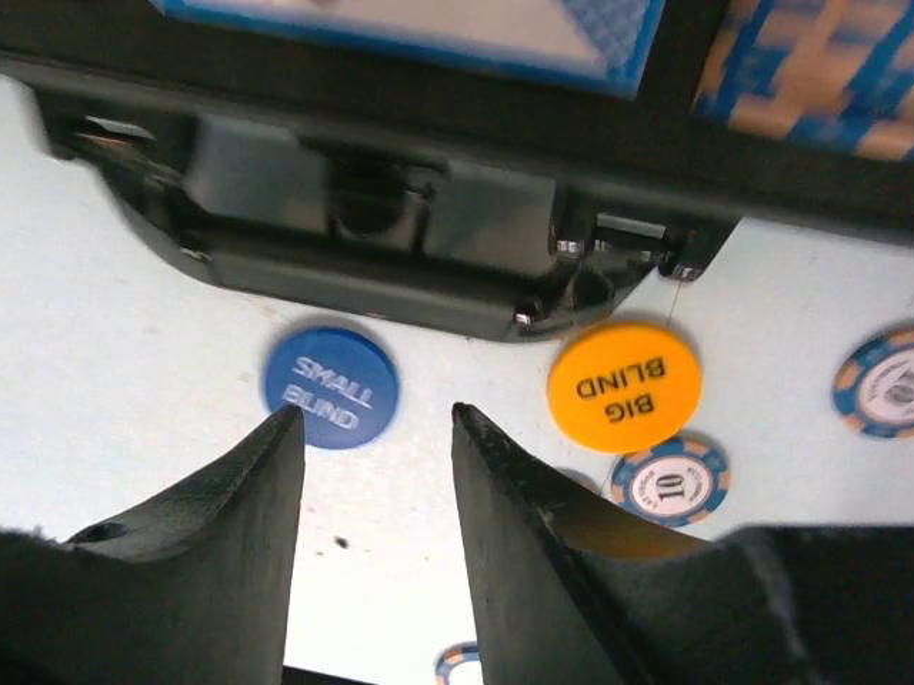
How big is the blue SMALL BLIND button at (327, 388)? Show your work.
Real span ≈ 4.7 cm
Edge pixels: (264, 388), (397, 388)
Apparent span = 397 - 264 = 133 px
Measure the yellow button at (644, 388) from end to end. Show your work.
Real span ≈ 4.9 cm
Edge pixels: (547, 388), (700, 388)
Apparent span = 700 - 547 = 153 px
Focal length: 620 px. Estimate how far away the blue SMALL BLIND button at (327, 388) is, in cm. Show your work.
Distance from the camera = focal length · real span / apparent span = 620 · 4.7 / 133 = 21.9 cm
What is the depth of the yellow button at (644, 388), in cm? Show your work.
Distance from the camera = focal length · real span / apparent span = 620 · 4.9 / 153 = 19.9 cm
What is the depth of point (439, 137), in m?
0.124
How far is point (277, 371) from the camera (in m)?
0.216
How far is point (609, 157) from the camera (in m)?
0.122
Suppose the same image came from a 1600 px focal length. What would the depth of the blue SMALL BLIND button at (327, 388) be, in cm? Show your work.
Distance from the camera = focal length · real span / apparent span = 1600 · 4.7 / 133 = 56.5 cm
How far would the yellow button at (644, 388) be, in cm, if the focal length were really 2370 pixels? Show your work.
Distance from the camera = focal length · real span / apparent span = 2370 · 4.9 / 153 = 75.9 cm
